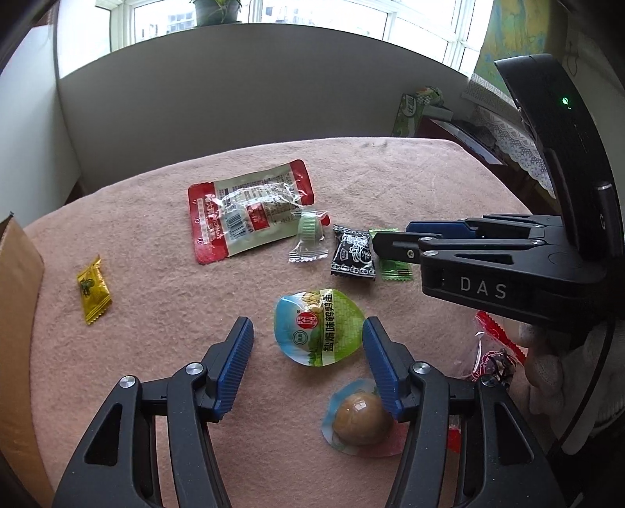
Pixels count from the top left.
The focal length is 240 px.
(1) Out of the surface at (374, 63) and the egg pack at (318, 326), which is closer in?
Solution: Looks like the egg pack at (318, 326).
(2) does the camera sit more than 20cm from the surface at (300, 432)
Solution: No.
